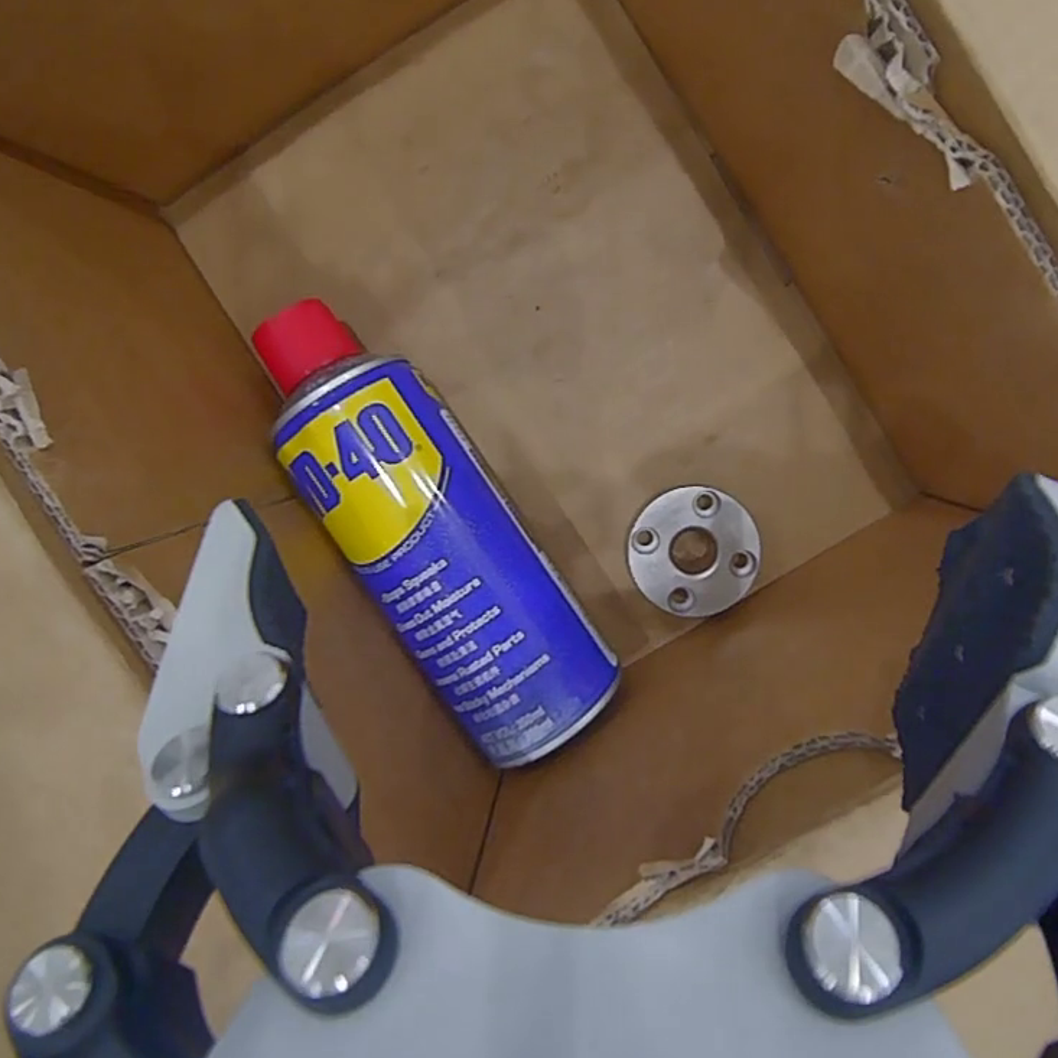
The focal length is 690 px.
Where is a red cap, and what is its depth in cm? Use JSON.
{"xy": [305, 344], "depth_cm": 25.5}
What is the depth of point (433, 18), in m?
0.286
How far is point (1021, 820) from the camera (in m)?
0.061
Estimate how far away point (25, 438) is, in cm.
16.3
